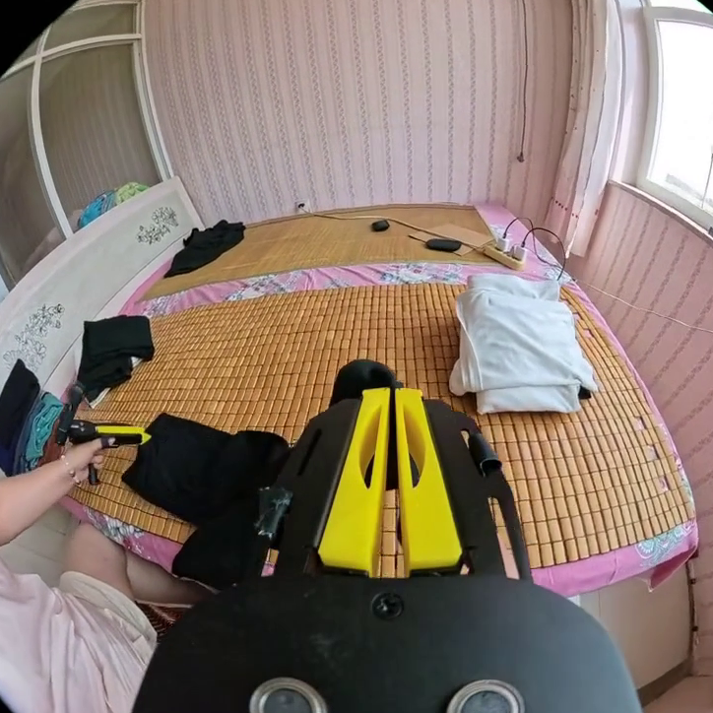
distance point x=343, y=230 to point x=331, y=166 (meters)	0.506
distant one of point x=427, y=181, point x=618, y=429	point x=427, y=181
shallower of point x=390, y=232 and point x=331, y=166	point x=390, y=232
